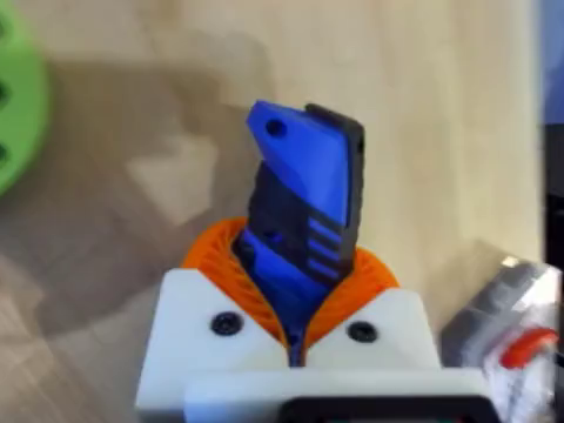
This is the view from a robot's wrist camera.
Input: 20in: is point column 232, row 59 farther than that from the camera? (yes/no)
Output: no
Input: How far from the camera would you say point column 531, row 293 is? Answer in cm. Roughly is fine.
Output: ~38cm
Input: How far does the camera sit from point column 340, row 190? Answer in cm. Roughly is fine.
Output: ~14cm
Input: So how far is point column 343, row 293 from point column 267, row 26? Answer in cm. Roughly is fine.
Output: ~13cm
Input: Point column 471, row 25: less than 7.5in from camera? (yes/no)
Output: no
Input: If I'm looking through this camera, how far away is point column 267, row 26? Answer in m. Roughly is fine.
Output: ~0.20m
